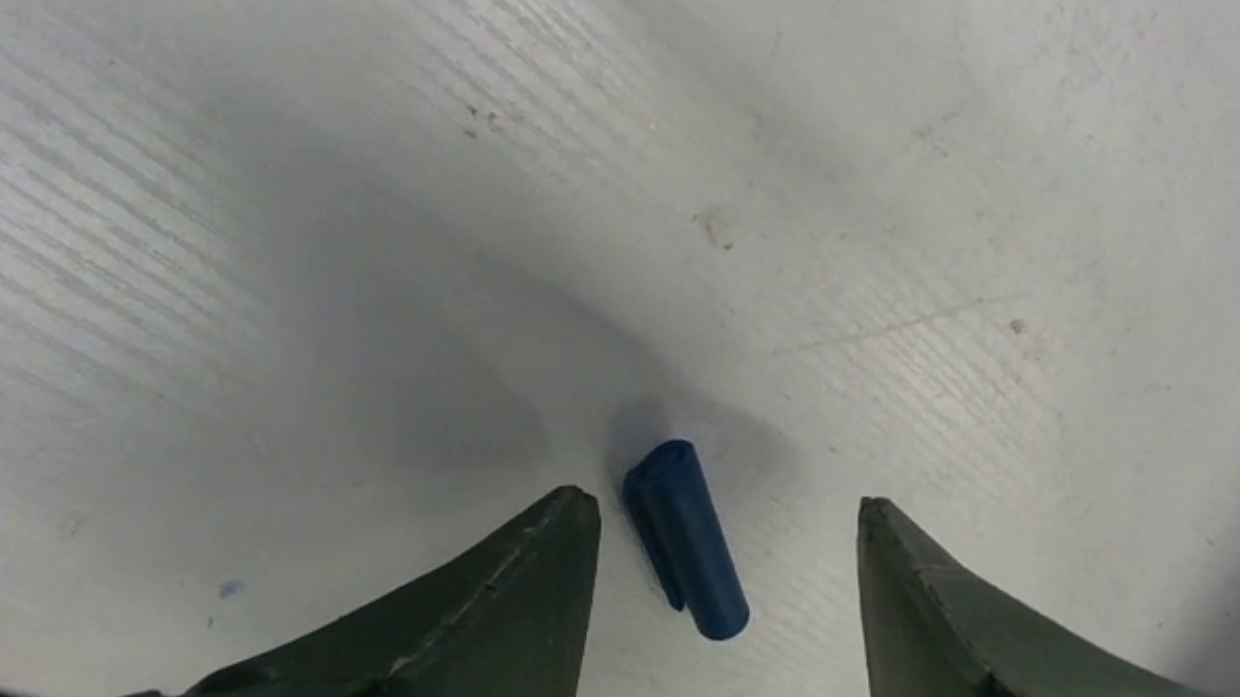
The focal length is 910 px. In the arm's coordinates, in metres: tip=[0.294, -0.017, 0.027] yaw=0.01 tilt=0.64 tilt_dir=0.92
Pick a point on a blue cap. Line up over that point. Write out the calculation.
Blue cap: at (669, 503)
Where the gripper would land: (691, 476)
Error right in the picture ≈ -0.004 m
Error up in the picture ≈ -0.005 m
Picture right, in the arm's axes = (cos(yaw), sin(yaw)) = (cos(0.01), sin(0.01)) = (1.000, 0.010)
Picture up, in the arm's axes = (-sin(yaw), cos(yaw)) = (-0.010, 1.000)
Move = error right × picture right + error up × picture up = -0.004 × (1.000, 0.010) + (-0.005) × (-0.010, 1.000) = (-0.004, -0.005) m
Target = tip + move = (0.294, -0.017) + (-0.004, -0.005) = (0.290, -0.022) m
Length of the move = √((-0.004)² + (-0.005)²) = 0.006 m
Lined up before the move (within 0.02 m)? 0.006 < 0.02, so yes
